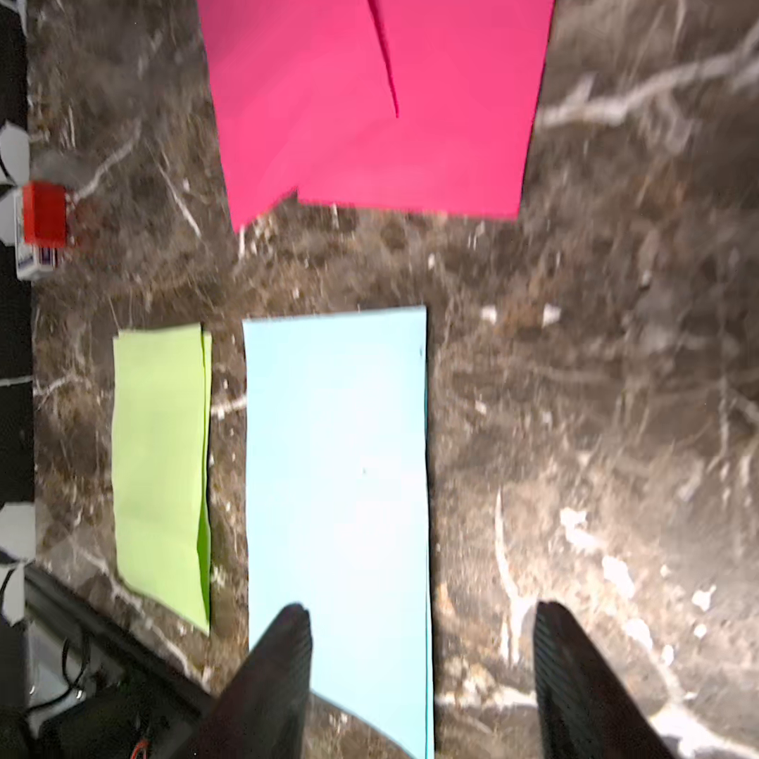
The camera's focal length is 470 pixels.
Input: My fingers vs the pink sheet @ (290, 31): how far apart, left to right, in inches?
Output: left: 3.2
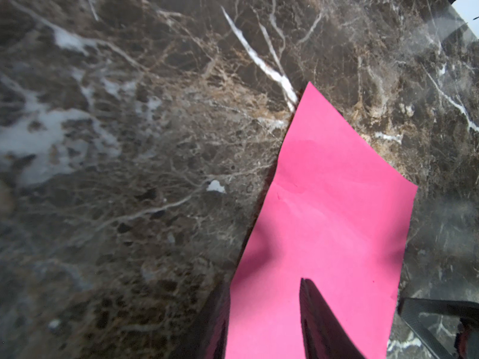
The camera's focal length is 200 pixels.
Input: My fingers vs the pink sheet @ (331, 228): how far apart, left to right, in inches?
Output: right: 1.9
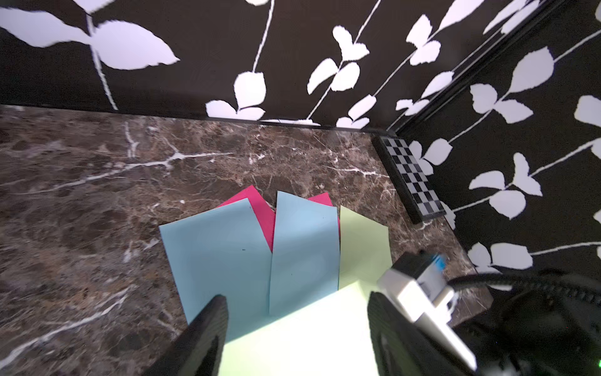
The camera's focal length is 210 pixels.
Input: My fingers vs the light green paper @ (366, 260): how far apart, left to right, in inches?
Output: right: 6.2
